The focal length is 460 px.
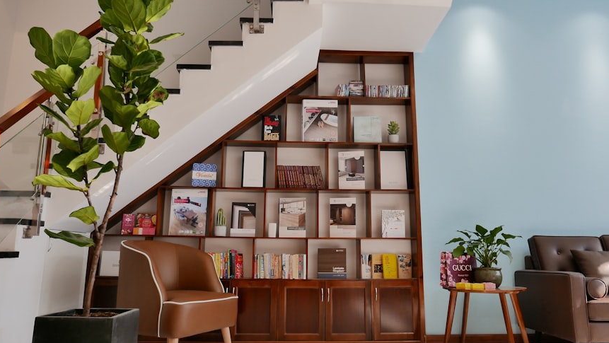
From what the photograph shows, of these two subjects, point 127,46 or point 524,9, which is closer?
point 127,46

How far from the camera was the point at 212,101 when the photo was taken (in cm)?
384

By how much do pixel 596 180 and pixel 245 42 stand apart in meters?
3.84

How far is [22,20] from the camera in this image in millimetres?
4912

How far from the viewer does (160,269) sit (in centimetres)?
387

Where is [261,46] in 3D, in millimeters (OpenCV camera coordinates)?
(-377, -1094, 3990)

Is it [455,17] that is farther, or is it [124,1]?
[455,17]

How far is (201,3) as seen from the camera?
16.1 feet

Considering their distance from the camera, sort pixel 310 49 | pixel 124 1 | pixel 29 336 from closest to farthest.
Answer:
pixel 124 1
pixel 29 336
pixel 310 49

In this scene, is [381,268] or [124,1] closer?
[124,1]

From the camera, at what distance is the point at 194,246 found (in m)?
4.62

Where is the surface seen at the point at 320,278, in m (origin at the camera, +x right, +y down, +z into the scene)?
(0.16, 1.04, 4.50)

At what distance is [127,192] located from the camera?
4190mm

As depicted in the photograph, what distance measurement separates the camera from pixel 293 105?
4.97m

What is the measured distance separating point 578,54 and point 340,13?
9.29ft

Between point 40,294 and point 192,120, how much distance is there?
5.59ft

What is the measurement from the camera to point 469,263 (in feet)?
13.2

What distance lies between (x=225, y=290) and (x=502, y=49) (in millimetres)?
3858

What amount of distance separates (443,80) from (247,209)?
98.1 inches

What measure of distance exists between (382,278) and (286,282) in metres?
0.96

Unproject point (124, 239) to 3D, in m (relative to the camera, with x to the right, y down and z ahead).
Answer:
(-1.78, 0.67, 4.55)

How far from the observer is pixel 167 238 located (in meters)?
4.65

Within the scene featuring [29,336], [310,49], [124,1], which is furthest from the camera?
[310,49]
